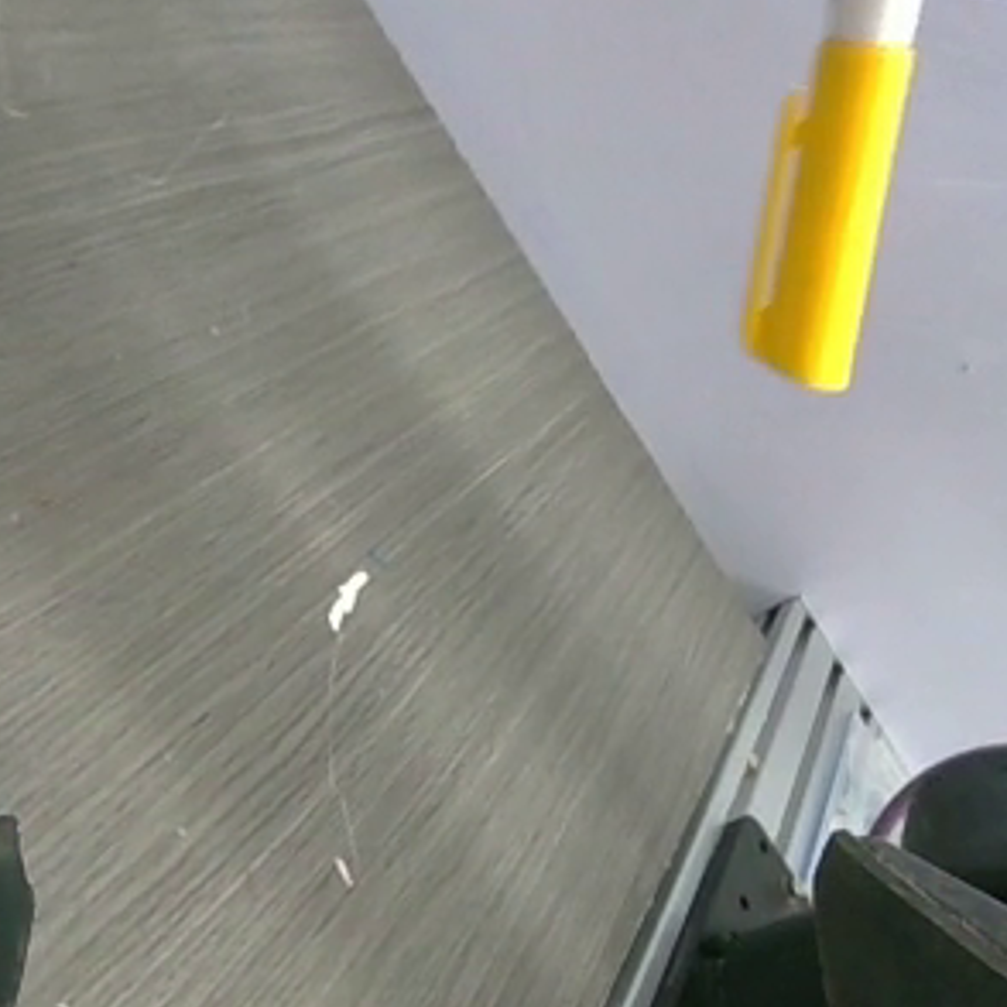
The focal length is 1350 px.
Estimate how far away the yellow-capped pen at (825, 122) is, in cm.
16.2
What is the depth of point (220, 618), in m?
0.36
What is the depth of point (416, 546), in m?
0.45
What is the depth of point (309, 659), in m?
0.38
